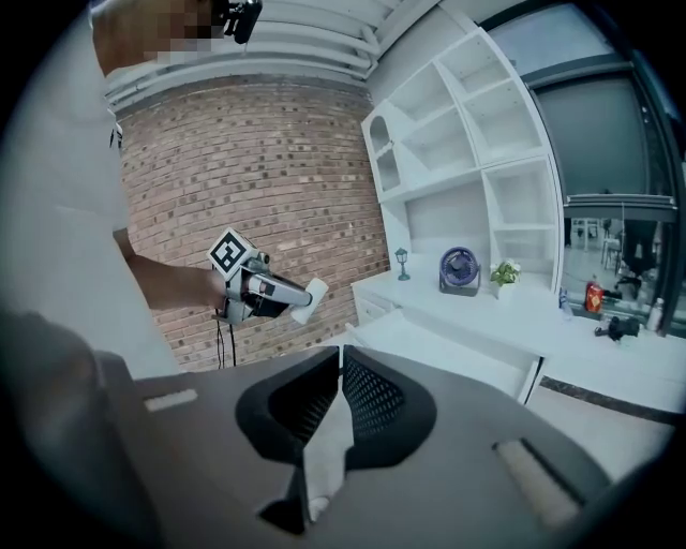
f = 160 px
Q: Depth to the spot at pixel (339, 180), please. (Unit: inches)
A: 43.1
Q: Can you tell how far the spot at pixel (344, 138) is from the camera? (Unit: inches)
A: 42.4
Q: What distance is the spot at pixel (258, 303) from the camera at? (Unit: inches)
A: 11.1
